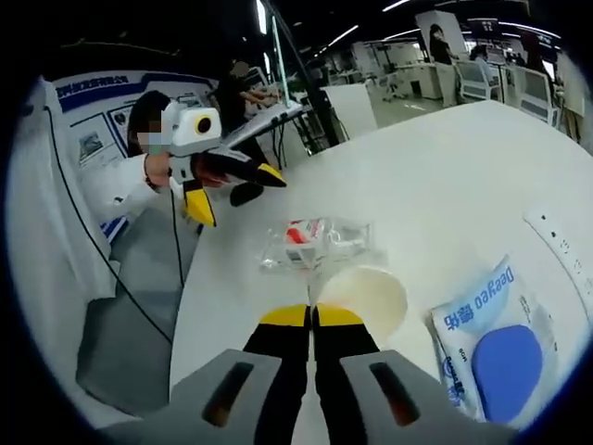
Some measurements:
What depth does the camera see the spot at (438, 216) at? No need to be exact. Use a full sentence. The spot at (438, 216) has a depth from the camera of 22 centimeters.
The spot at (212, 233) and the spot at (422, 143): which of them is farther from the lens? Use a full sentence. Of the pair the spot at (212, 233) and the spot at (422, 143), the one farther out is the spot at (212, 233).
Any idea how far the spot at (422, 143) is from the spot at (460, 184)? No need to be exact. Use a full sentence. Measured point to point, the spot at (422, 143) and the spot at (460, 184) are 17 centimeters apart.
Find the distance between the spot at (384, 60) and the spot at (296, 149). No need to be exact. Use a full sentence. From the spot at (384, 60) to the spot at (296, 149) it is 421 centimeters.
